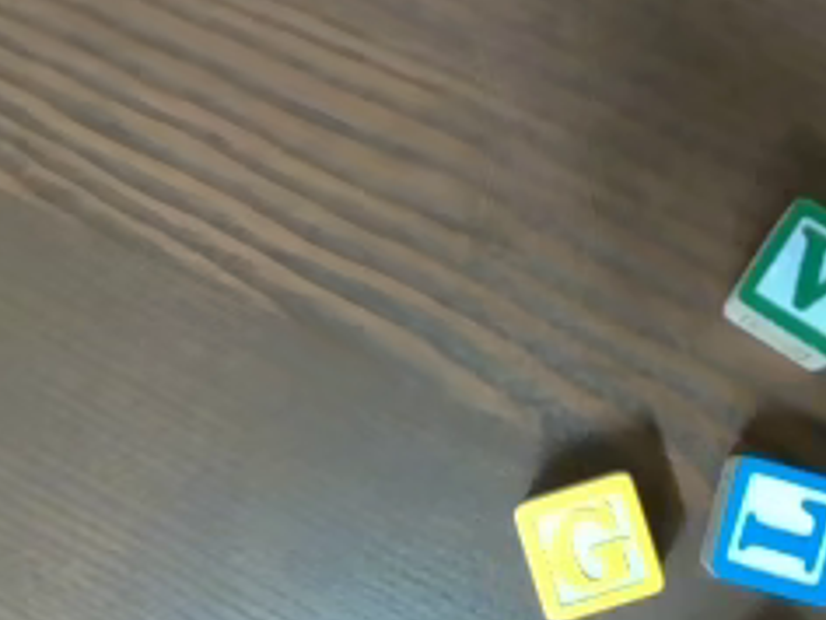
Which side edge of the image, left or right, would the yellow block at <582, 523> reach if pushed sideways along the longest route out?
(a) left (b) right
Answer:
a
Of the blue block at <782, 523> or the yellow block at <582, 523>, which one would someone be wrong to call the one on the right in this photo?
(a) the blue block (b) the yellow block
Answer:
b
